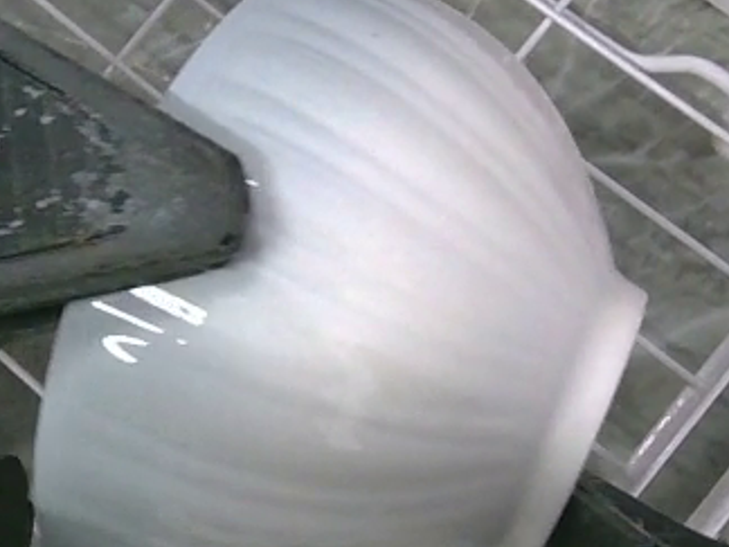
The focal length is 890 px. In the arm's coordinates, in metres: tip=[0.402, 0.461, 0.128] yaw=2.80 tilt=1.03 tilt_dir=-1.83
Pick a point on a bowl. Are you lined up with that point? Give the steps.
Bowl: at (343, 401)
Where the gripper would land, going straight down: (295, 471)
Offset right in the picture ≈ 0.012 m
Offset up in the picture ≈ 0.008 m
Picture right, in the arm's axes = (cos(yaw), sin(yaw)) = (cos(2.80), sin(2.80)) = (-0.942, 0.335)
Picture up, in the arm's axes = (-sin(yaw), cos(yaw)) = (-0.335, -0.942)
Move = offset right * picture right + offset up * picture up = 0.012 * (-0.942, 0.335) + 0.008 * (-0.335, -0.942) = (-0.014, -0.004) m
Goal = tip + move = (0.402, 0.461) + (-0.014, -0.004) = (0.388, 0.457) m
Length of the move = sqrt((-0.014)^2 + (-0.004)^2) = 0.015 m
Lined up (within 0.02 m)? 0.015 < 0.02, so yes
